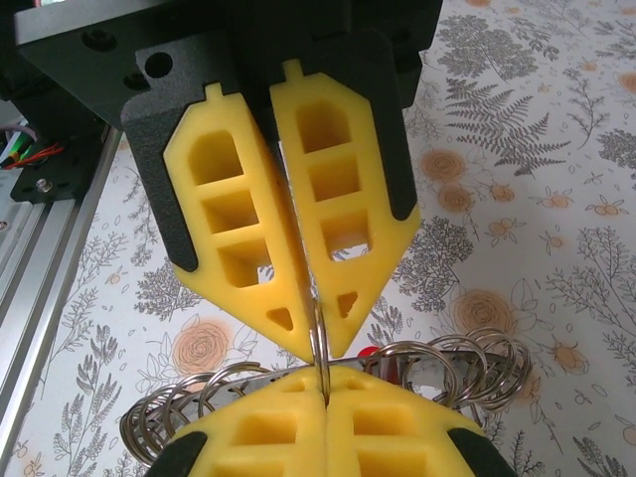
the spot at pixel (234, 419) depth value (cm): 7
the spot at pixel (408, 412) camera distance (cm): 7
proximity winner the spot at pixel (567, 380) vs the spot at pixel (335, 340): spot at pixel (335, 340)
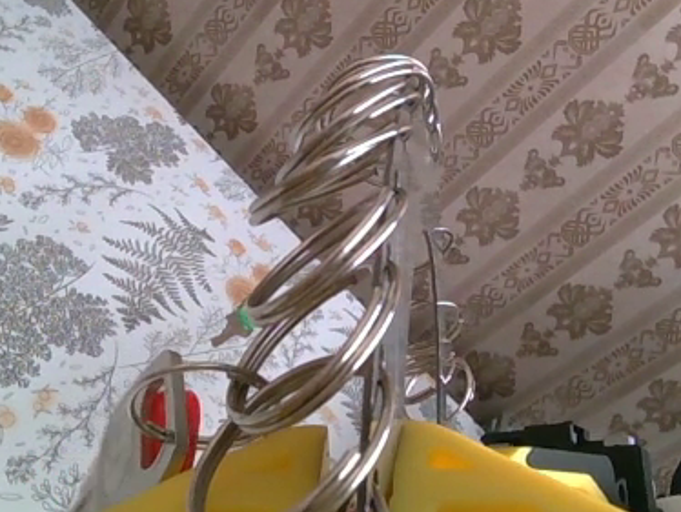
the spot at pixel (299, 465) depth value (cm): 8
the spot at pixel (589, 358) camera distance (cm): 78
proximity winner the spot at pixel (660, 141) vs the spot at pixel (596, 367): spot at pixel (660, 141)
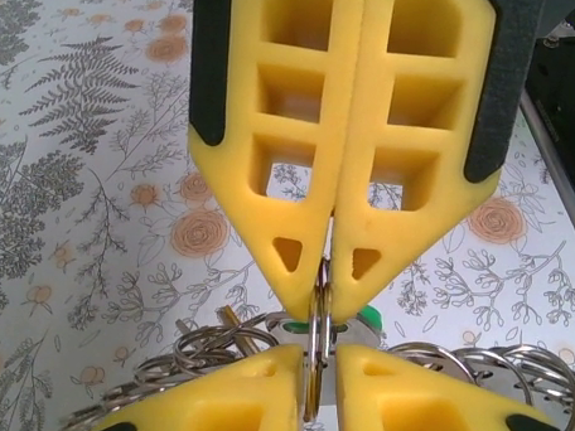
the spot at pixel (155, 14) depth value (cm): 50
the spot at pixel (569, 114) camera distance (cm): 36
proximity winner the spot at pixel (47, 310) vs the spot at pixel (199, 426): spot at pixel (199, 426)
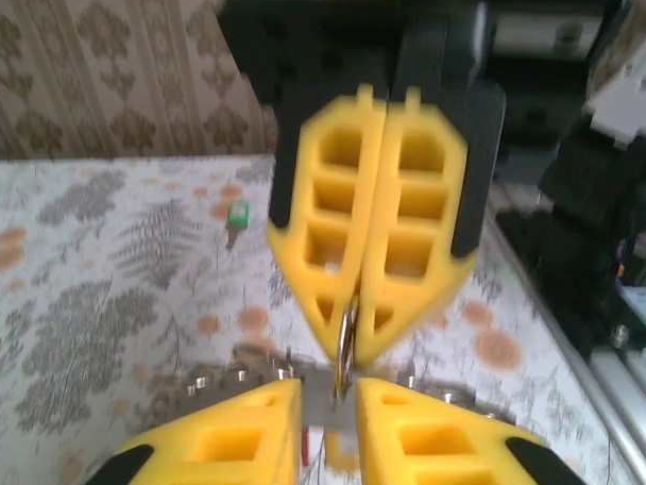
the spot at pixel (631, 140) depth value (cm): 30
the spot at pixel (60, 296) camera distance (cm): 39
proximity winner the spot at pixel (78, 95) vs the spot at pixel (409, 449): spot at pixel (409, 449)
